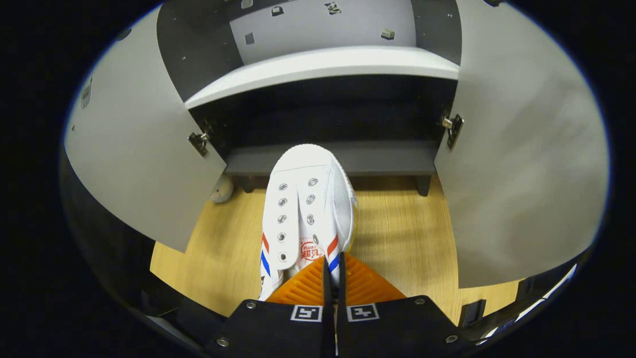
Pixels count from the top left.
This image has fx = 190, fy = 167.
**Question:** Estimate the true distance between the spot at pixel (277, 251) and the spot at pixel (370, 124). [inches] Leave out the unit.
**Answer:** 14.4

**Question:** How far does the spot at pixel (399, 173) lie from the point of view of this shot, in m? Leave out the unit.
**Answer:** 0.300

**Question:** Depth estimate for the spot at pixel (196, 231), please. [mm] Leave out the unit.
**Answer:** 430

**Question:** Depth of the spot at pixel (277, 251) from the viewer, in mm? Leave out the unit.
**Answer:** 135

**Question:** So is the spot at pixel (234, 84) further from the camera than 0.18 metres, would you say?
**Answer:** yes

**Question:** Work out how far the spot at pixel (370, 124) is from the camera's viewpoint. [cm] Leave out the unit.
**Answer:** 39.4

